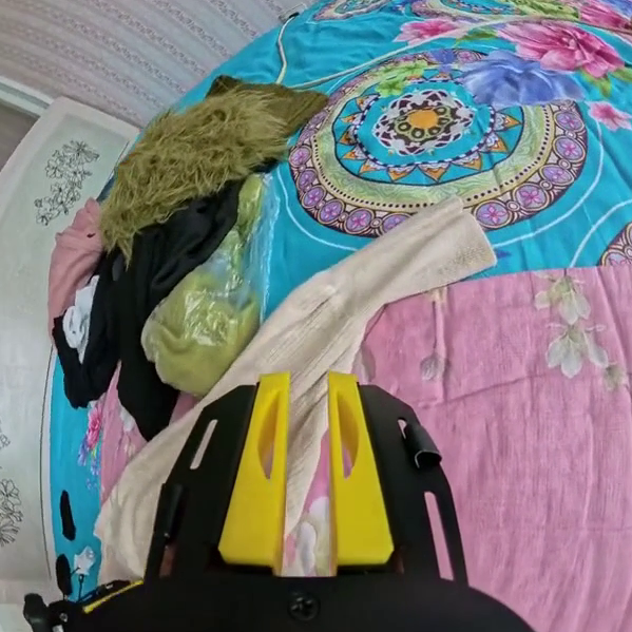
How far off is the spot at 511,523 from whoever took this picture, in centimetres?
~13.1 centimetres
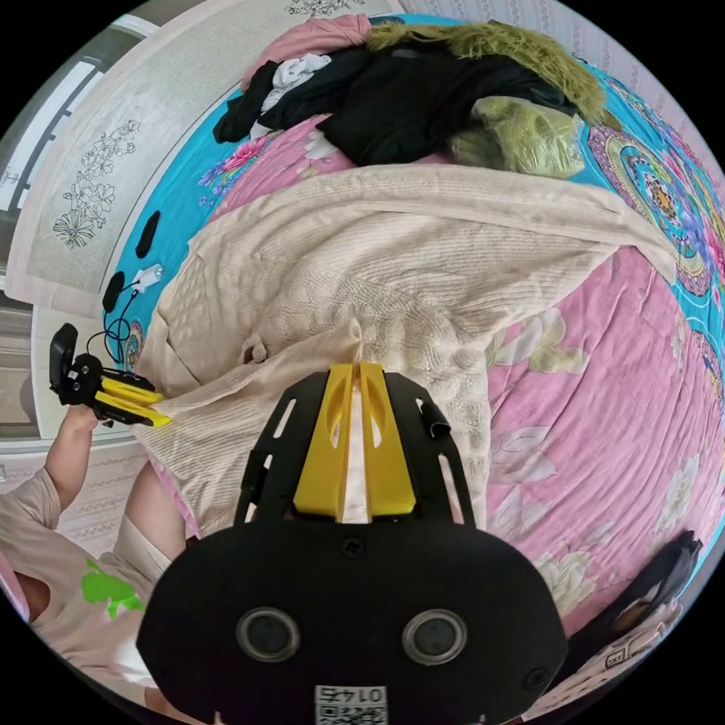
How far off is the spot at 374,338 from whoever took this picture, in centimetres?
~21.0 centimetres
